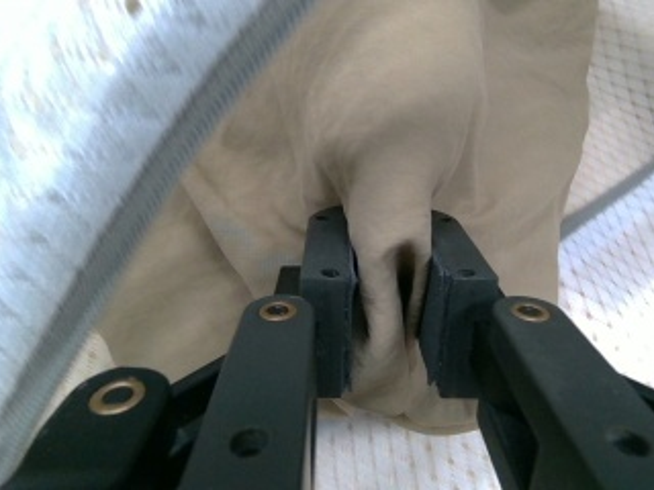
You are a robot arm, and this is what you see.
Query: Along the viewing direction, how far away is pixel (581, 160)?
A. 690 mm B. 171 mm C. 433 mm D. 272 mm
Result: B
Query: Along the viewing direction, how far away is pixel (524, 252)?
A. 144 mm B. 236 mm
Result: A
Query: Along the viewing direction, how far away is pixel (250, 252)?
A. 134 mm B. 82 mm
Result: A
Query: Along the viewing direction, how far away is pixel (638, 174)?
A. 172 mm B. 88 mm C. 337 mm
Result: A
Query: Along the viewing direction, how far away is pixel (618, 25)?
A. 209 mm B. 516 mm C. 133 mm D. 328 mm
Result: A
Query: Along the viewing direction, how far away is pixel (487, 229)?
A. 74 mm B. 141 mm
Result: B
